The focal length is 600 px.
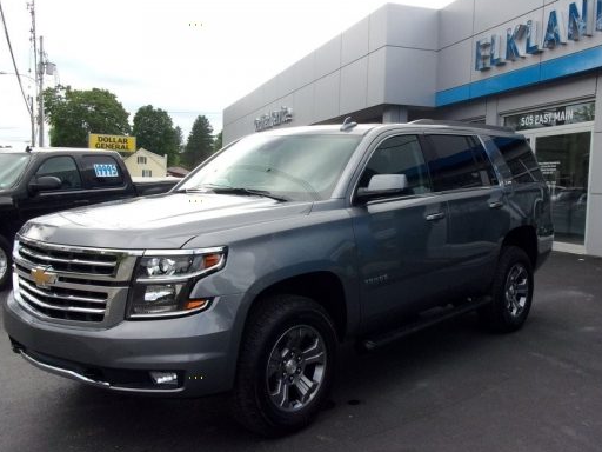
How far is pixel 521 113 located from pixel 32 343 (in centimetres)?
1271

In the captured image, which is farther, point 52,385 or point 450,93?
point 450,93

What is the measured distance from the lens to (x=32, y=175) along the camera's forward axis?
27.7ft

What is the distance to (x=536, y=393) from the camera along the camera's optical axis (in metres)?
4.30

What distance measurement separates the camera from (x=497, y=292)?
18.2 feet

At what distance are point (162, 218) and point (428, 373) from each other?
2524mm

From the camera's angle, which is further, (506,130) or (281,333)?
(506,130)

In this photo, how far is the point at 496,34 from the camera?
13686 millimetres

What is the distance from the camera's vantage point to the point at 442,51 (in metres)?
16.0

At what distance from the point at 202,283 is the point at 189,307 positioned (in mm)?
147

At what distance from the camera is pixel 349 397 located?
430 cm

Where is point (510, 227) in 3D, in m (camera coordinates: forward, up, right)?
(5.67, -0.02, 2.01)

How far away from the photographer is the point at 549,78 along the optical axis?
11997 millimetres

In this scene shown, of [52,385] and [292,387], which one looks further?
[52,385]

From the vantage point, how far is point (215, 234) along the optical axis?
11.0 feet

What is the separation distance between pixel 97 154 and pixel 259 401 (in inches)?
272

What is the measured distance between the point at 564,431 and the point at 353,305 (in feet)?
5.10

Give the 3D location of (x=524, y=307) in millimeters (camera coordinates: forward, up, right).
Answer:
(6005, -835, 2290)

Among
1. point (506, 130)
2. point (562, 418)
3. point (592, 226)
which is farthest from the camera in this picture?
point (592, 226)

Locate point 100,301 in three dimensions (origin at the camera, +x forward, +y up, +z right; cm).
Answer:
(328, -41, -108)

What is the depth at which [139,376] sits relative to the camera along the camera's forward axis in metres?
3.20

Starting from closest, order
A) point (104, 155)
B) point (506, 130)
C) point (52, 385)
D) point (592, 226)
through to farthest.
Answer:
1. point (52, 385)
2. point (506, 130)
3. point (104, 155)
4. point (592, 226)

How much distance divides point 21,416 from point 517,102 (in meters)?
12.5
